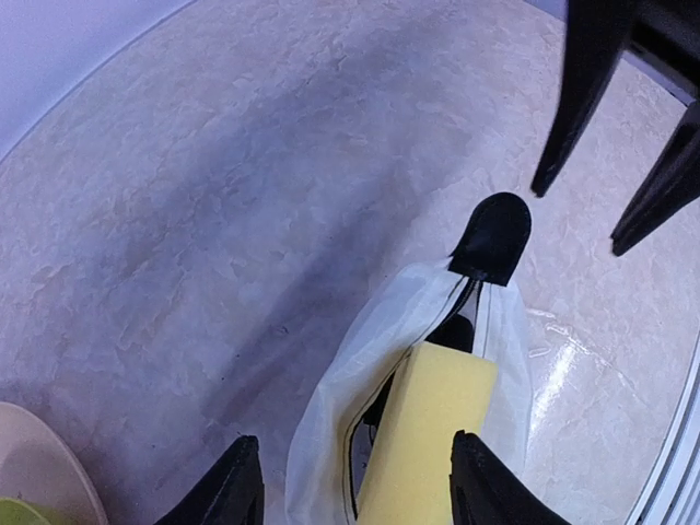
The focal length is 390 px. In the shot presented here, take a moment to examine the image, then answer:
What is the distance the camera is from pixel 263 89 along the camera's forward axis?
0.34m

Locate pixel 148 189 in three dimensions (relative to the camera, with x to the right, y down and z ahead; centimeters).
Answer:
(-17.5, -6.3, 29.7)

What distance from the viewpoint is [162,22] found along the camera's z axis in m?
0.41

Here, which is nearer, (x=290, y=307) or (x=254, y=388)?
(x=254, y=388)

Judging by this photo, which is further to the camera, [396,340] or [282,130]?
[282,130]

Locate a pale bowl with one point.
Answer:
(33, 459)

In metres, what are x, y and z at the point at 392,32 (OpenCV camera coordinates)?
(0.046, -0.260, 0.381)

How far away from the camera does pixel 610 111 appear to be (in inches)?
13.68

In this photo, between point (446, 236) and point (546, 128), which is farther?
point (546, 128)

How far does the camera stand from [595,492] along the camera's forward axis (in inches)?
8.09

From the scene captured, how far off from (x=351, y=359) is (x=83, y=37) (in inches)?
20.16

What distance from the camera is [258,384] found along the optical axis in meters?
0.24

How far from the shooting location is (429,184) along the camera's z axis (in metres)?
0.30

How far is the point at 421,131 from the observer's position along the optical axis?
12.63 inches

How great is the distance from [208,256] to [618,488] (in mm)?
357

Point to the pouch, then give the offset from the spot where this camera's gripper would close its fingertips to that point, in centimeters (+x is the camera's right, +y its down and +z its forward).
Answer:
[328,438], offset (-1.0, 1.9, 5.0)

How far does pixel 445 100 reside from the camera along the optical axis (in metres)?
0.34

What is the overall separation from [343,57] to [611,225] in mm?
307

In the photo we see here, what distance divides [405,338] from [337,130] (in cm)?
22.6

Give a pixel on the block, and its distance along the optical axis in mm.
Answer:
(427,438), 126 mm
